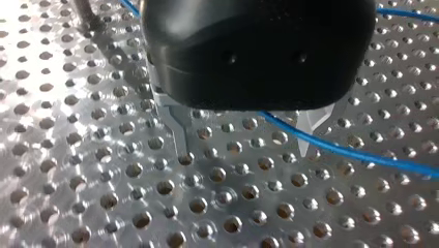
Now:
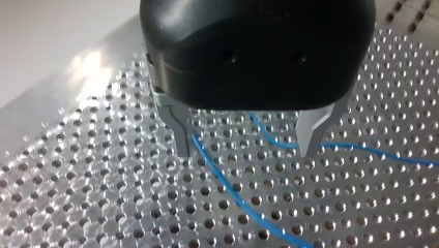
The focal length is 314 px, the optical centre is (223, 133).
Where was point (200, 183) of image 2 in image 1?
[146, 135]
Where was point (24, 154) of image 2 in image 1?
out of view
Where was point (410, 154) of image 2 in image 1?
[432, 68]
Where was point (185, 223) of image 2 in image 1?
[127, 195]
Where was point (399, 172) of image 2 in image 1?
[423, 91]
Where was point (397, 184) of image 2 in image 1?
[424, 106]
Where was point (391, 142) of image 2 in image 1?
[406, 56]
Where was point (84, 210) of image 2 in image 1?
out of view
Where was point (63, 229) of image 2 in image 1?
out of view
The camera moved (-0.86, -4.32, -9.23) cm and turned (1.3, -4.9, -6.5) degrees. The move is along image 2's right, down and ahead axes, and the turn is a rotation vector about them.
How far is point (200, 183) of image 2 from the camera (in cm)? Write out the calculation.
Same point in image 1: (146, 135)
Lens distortion: small
With the camera's turn undone = (146, 135) rotated by (-1.3, 4.9, 6.5) degrees = (174, 135)
Disparity in y = 135 - 183 = -48 px
Pixels from centre = 135 - 133 = 2 px
Depth = (focal length * move down - pixels from centre * move ahead) / disparity = (314 * (-4.32) - 2 * (-9.23)) / (-48) = (-1356.48 - (-18.46)) / (-48) = -1338.02 / (-48) = 27.9 cm
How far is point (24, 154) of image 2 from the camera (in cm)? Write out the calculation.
Same point in image 1: out of view, so can't triangulate
Depth: about 28.5 cm
